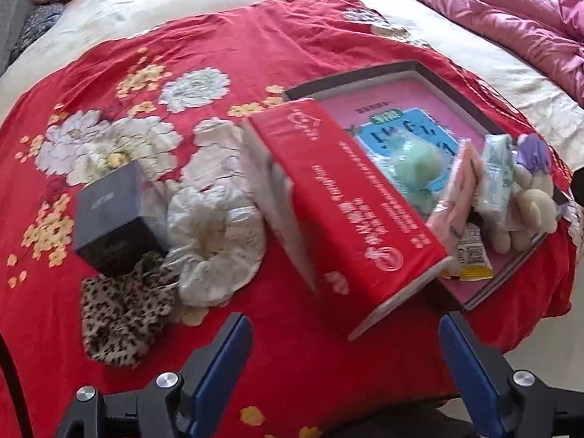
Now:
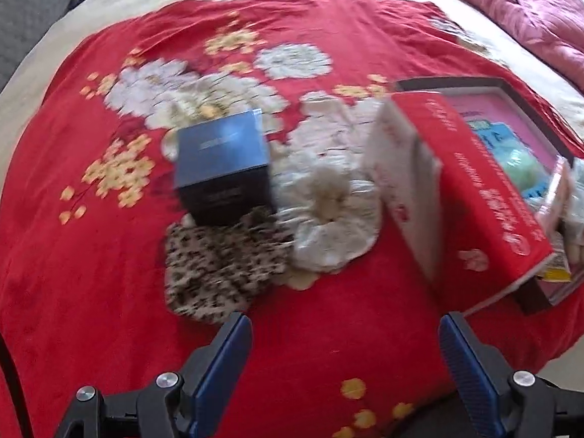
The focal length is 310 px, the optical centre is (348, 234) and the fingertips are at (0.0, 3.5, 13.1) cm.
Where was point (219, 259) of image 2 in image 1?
[122, 306]
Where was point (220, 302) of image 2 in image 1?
[124, 346]
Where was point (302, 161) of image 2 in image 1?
[183, 200]
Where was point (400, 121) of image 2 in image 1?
[256, 144]
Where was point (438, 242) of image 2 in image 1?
[309, 264]
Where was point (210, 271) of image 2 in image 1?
[114, 319]
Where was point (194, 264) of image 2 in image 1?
[101, 315]
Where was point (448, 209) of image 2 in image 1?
[306, 230]
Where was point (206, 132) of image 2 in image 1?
[98, 190]
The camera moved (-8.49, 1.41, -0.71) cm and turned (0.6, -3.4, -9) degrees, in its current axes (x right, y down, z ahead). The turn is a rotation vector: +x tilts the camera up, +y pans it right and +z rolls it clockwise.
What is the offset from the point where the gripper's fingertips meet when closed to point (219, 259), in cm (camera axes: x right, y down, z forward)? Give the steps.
In image 1: (122, 306)
Lens distortion: too large to triangulate
Depth ≈ 21.6 cm
Right of the camera ≈ -9.5 cm
Down from the camera ≈ 1.8 cm
Offset = (right, down, depth) − fingertips = (-9.5, 1.8, 21.6) − (0.0, 3.5, 13.1) = (-9.5, -1.7, 8.5) cm
Would closing now pinch that exact spot? no
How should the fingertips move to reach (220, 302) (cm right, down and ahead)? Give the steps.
In image 1: (124, 346)
Lens distortion: too large to triangulate
Depth ≈ 19.6 cm
Right of the camera ≈ -8.7 cm
Down from the camera ≈ 4.6 cm
Offset = (right, down, depth) − fingertips = (-8.7, 4.6, 19.6) − (0.0, 3.5, 13.1) = (-8.7, 1.1, 6.5) cm
Would closing now pinch that exact spot? no
